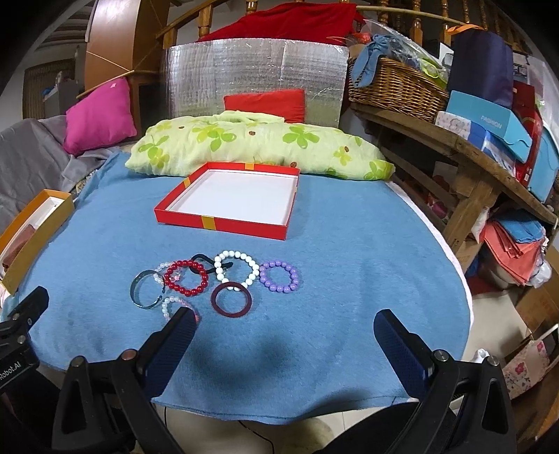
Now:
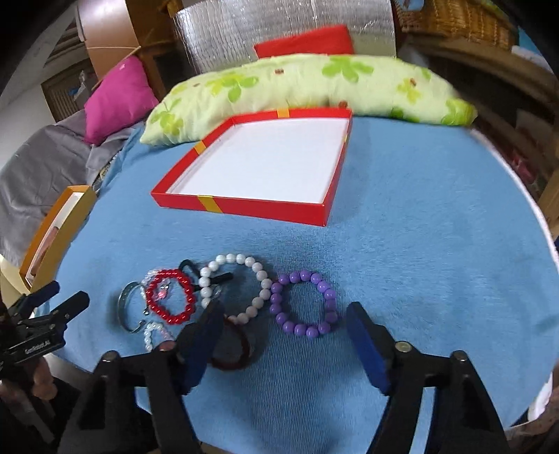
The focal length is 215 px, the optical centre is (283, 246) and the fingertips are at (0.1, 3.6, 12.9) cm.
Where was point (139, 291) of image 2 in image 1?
[152, 277]
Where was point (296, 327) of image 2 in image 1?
[277, 287]
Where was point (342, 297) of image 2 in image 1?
[299, 273]
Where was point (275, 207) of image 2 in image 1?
[255, 226]
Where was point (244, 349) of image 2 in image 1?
[247, 302]
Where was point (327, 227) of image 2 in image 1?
[285, 240]
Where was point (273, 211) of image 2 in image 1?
[253, 229]
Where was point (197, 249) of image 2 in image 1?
[200, 250]
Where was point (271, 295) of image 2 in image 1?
[260, 273]
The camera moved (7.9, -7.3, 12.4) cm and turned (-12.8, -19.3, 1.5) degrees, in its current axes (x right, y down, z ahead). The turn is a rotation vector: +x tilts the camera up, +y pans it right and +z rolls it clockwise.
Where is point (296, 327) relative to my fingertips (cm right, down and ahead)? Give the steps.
In image 1: (277, 287)
Lens distortion: small
Corrected for the turn = (277, 287) rotated by (12.8, 19.3, -1.5) degrees = (352, 238)
Disparity in y = 238 − 327 = -89 px
Pixels from centre = 238 − 246 = -8 px
Depth = (focal length × move down − pixels from centre × move ahead) / disparity = (215 × (-7.3) − (-8) × 12.4) / (-89) = (-1569.5 − (-99.2)) / (-89) = -1470.3 / (-89) = 16.5 cm
Right of the camera ≈ 1.1 cm
Down from the camera ≈ 6.5 cm
From the fingertips = (right, down, depth) − fingertips = (1.1, 6.5, 16.5) − (0.1, 3.6, 12.9) = (1.0, 2.9, 3.6) cm
Would the fingertips close on that exact spot? no
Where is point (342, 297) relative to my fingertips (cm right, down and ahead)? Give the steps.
In image 1: (299, 273)
Lens distortion: small
Corrected for the turn = (299, 273) rotated by (12.8, 19.3, -1.5) degrees = (377, 223)
Disparity in y = 223 − 297 = -74 px
Pixels from centre = 223 − 246 = -23 px
Depth = (focal length × move down − pixels from centre × move ahead) / disparity = (215 × (-7.3) − (-23) × 12.4) / (-74) = (-1569.5 − (-285.2)) / (-74) = -1284.3 / (-74) = 17.4 cm
Right of the camera ≈ 5.0 cm
Down from the camera ≈ 4.3 cm
From the fingertips = (right, down, depth) − fingertips = (5.0, 4.3, 17.4) − (0.1, 3.6, 12.9) = (4.9, 0.7, 4.5) cm
Would the fingertips close on that exact spot? no
